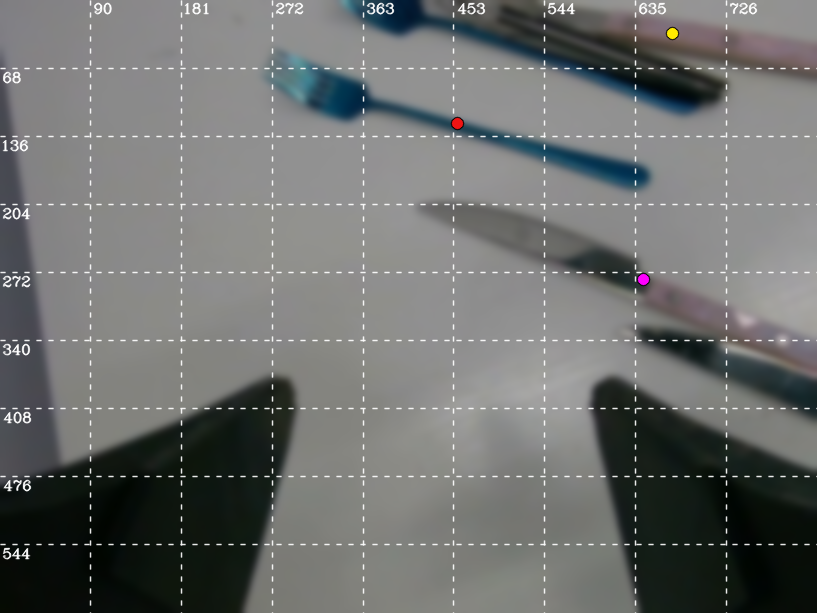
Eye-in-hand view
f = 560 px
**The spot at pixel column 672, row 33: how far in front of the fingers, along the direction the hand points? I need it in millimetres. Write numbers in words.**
One hundred ninety-two millimetres

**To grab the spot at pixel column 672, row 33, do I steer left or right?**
Right

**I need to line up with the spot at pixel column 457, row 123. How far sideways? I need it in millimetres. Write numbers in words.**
Five millimetres to the right

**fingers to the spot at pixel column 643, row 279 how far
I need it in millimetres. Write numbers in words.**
One hundred thirty-nine millimetres

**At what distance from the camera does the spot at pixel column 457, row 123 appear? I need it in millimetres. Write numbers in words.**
Two hundred eighty-nine millimetres

